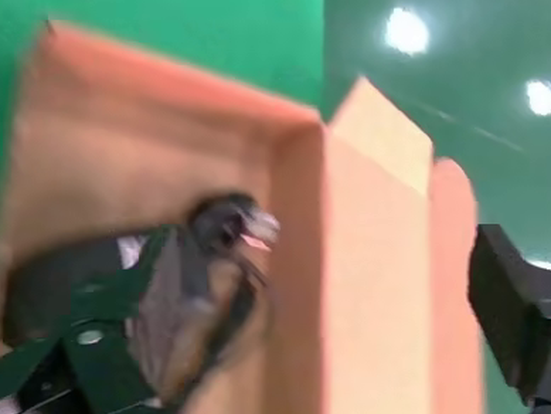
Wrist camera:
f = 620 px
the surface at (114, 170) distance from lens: 0.350 metres
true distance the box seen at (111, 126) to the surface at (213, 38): 0.104 metres
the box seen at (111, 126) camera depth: 0.355 metres
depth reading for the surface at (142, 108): 0.370 metres
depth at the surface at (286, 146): 0.424 metres
